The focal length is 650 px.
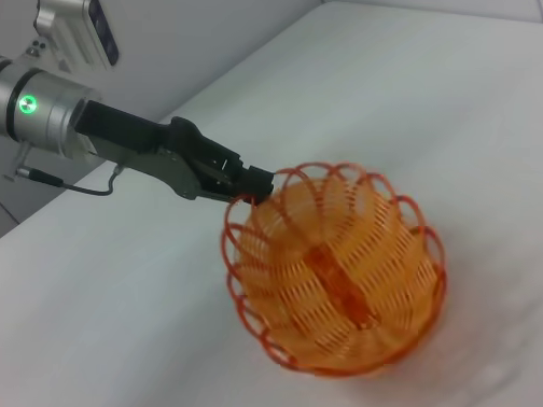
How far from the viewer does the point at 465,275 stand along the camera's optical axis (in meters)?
0.491

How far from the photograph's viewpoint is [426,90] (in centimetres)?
70.6

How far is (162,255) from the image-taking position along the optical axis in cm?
72.0

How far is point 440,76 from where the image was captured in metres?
0.713

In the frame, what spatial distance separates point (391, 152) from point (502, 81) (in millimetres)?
126

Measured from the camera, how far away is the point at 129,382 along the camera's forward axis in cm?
58.7

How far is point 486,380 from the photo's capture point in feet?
1.382

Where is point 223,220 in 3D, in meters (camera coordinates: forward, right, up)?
(0.702, -0.052, -0.018)

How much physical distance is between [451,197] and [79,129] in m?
0.309

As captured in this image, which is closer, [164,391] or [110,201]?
[164,391]

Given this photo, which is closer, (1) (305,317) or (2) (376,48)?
(1) (305,317)

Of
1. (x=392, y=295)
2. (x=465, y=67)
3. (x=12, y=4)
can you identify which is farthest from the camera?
(x=12, y=4)

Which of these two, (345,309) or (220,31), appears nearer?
(345,309)

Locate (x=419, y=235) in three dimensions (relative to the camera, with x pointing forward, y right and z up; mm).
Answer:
(475, 107, -23)

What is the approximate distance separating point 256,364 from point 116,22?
0.614m

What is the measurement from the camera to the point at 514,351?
0.427 m

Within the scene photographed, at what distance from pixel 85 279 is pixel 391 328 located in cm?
43.4

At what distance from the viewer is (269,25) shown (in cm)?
106.0

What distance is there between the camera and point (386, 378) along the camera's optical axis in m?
0.459

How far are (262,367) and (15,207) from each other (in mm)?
1210

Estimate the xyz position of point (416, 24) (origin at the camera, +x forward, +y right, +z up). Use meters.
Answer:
(0.841, 0.184, 0.228)

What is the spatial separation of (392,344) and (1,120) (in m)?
0.321

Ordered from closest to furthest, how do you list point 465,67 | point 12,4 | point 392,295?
1. point 392,295
2. point 465,67
3. point 12,4
